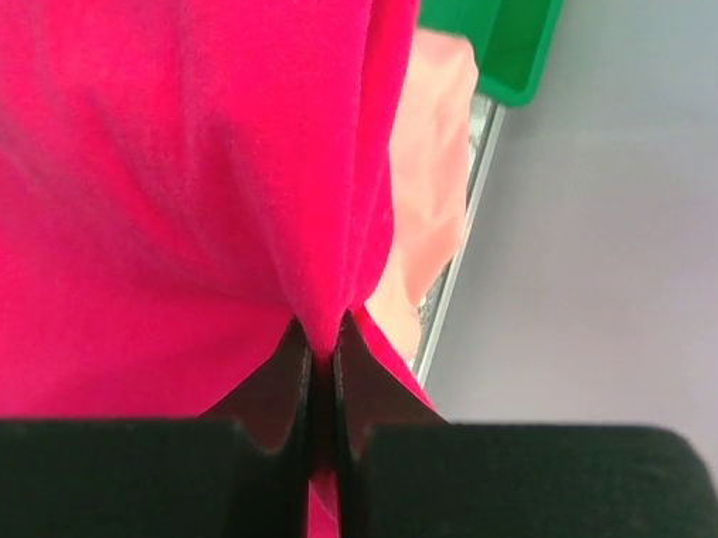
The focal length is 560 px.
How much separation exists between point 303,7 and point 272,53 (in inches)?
0.57

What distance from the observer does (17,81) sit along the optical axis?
0.168m

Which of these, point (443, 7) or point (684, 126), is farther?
point (443, 7)

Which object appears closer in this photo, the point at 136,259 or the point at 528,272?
the point at 136,259

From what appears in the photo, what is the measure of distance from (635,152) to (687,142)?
37 millimetres

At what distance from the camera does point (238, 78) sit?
142 millimetres

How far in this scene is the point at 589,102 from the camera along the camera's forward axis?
44.6 cm

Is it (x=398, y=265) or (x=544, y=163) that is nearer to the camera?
(x=398, y=265)

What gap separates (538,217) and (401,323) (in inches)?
6.94

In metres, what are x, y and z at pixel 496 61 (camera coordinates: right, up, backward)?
(0.111, 0.168, -0.450)

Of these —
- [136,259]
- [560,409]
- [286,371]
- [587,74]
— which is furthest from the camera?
[587,74]

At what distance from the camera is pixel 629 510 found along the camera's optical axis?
3.2 cm

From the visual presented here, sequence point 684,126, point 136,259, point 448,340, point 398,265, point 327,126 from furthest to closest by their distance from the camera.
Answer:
point 448,340
point 684,126
point 398,265
point 136,259
point 327,126

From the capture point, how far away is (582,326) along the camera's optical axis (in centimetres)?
41.6

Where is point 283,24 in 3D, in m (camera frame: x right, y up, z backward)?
(-0.020, 0.065, -0.143)

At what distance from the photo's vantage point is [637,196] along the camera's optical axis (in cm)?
39.7

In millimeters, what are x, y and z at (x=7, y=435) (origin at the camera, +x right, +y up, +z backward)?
(-21, -10, -33)

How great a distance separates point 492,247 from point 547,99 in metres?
0.136

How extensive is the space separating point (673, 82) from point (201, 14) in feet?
1.190

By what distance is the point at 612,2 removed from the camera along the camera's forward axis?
445 millimetres

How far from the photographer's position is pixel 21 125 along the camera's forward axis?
0.168 meters

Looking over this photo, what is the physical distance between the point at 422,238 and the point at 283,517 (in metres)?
0.287

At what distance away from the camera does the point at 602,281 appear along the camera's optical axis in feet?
1.339
